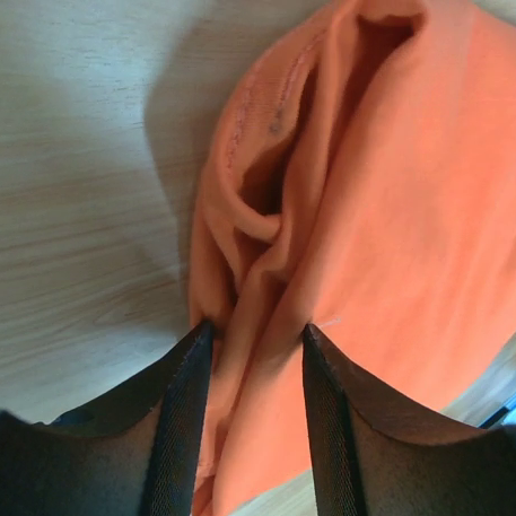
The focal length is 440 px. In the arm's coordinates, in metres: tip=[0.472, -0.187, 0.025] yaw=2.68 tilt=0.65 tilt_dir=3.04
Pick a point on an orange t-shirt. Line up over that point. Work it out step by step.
Orange t-shirt: at (431, 203)
Going straight down, the gripper lands at: (255, 334)
Gap right in the picture ~ 0.078 m
Gap up in the picture ~ 0.029 m
Picture right, in the arm's axes = (cos(yaw), sin(yaw)) = (cos(2.68), sin(2.68)) = (-0.895, 0.445)
Picture up, in the arm's axes = (-sin(yaw), cos(yaw)) = (-0.445, -0.895)
Move = gap right * picture right + gap up * picture up = 0.078 * (-0.895, 0.445) + 0.029 * (-0.445, -0.895) = (-0.083, 0.009) m
Goal = tip + move = (0.472, -0.187) + (-0.083, 0.009) = (0.389, -0.178) m
Length of the move = sqrt((-0.083)**2 + 0.009**2) = 0.083 m
Lined up before moving (within 0.02 m)? 0.083 >= 0.02, so no
